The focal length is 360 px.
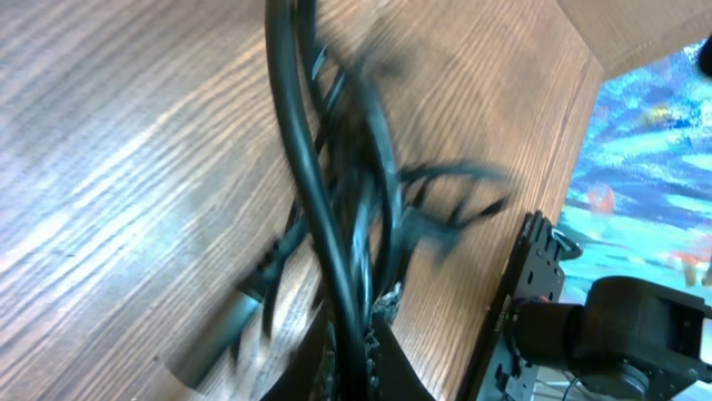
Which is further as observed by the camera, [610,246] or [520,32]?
[610,246]

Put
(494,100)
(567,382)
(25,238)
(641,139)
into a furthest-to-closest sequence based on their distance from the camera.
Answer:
(641,139) > (494,100) > (567,382) > (25,238)

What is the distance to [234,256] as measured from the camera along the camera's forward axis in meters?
0.277

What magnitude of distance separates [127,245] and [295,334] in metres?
0.139

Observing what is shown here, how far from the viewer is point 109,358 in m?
0.228

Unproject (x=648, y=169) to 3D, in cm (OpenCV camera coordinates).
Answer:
(63.8, -6.9, 78.4)

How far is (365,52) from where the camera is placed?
380mm

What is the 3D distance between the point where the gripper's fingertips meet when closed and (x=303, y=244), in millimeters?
217

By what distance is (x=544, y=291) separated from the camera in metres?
0.416

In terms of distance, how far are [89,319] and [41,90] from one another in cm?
15.3

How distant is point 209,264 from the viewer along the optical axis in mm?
268

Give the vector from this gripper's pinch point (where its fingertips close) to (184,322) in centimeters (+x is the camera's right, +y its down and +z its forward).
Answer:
(-12.0, 5.1, 15.7)

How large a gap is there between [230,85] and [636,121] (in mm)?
787

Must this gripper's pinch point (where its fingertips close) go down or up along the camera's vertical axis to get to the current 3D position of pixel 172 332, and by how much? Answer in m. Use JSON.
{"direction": "down", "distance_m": 0.057}

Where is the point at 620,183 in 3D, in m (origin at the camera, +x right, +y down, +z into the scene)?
(0.615, -0.042, 0.837)

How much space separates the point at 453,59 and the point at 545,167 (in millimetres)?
202

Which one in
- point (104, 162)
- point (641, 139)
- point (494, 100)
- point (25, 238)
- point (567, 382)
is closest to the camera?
point (25, 238)

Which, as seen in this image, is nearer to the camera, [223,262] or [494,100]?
[223,262]

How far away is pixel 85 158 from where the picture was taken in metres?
0.242

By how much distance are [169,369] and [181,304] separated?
4.2cm

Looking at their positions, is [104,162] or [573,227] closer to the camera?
[104,162]

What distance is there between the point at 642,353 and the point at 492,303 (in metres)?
0.159

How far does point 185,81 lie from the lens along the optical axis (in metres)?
0.284

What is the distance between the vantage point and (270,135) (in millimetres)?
311

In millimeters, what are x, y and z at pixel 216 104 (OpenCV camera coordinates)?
(-114, -79, 293)

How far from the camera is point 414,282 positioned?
0.357m

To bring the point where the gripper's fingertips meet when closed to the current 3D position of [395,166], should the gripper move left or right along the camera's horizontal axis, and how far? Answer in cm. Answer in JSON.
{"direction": "right", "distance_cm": 4.0}
